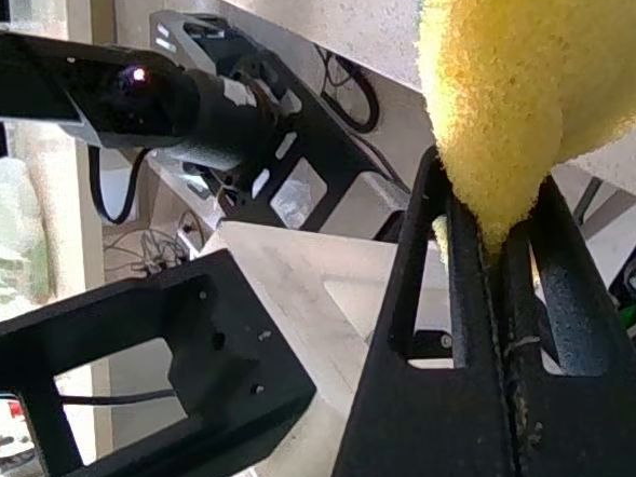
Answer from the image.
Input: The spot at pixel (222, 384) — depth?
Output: 31.5 centimetres
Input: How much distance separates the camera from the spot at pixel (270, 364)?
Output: 31.1 centimetres
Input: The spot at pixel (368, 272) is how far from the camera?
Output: 41.3 centimetres
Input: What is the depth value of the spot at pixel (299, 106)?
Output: 67.7 centimetres
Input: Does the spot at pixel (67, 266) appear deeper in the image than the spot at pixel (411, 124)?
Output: no
